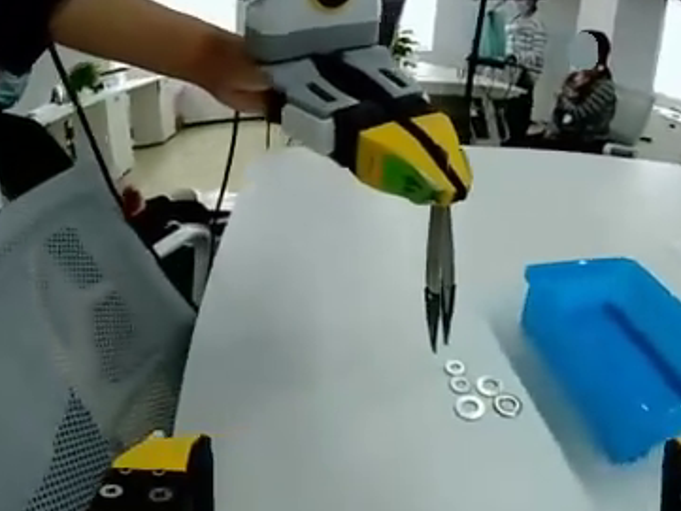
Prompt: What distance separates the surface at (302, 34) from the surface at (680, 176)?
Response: Best guess: 40.0 inches.

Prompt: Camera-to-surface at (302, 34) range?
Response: 7.8 inches from the camera.

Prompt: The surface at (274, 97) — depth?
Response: That's 9.0 inches.

